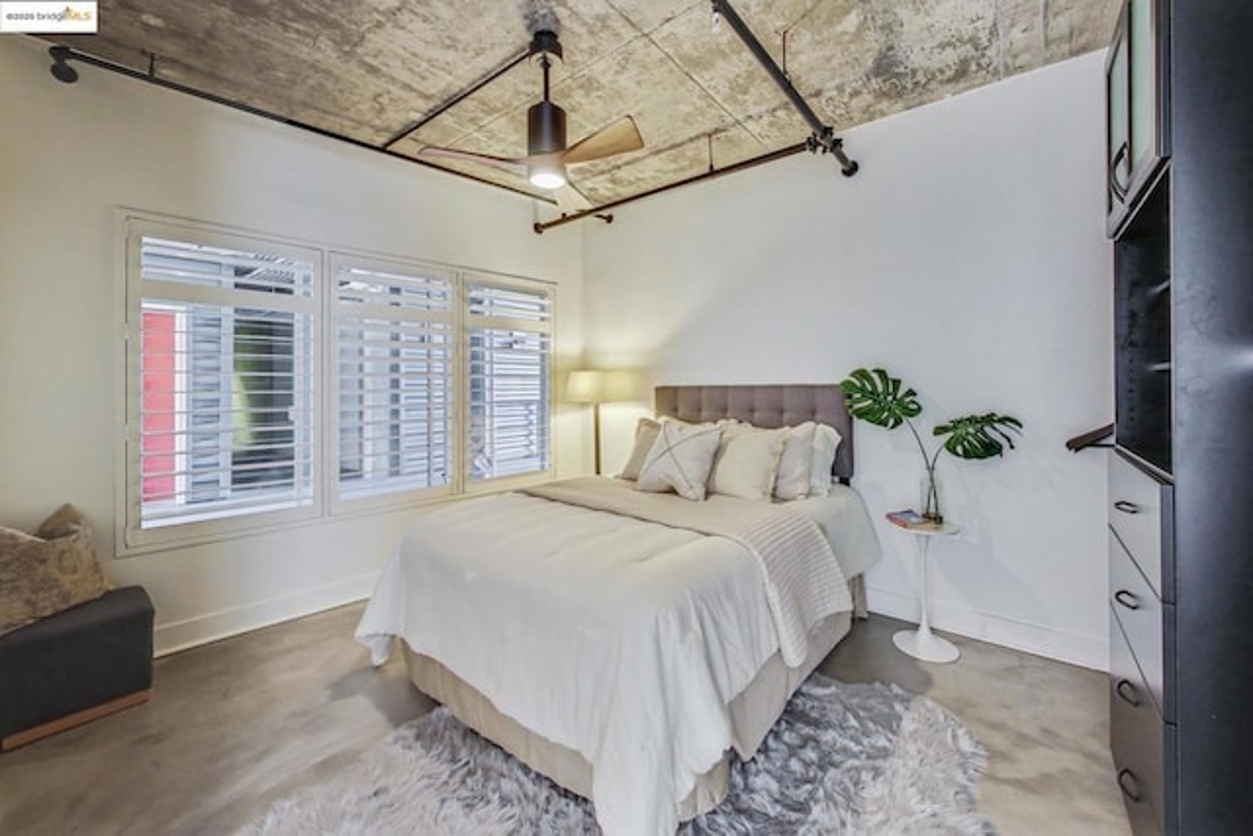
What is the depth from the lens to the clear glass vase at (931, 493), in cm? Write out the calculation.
Edge pixels: (927, 469), (936, 524)
Actual size across the view ≈ 32.2 cm
Apparent size = √((936 − 927)² + (524 − 469)²) = 56 px
Focal length ≈ 530 px
Depth = focal length × actual size / apparent size = 530 × 32.2 / 56 = 304.8 cm
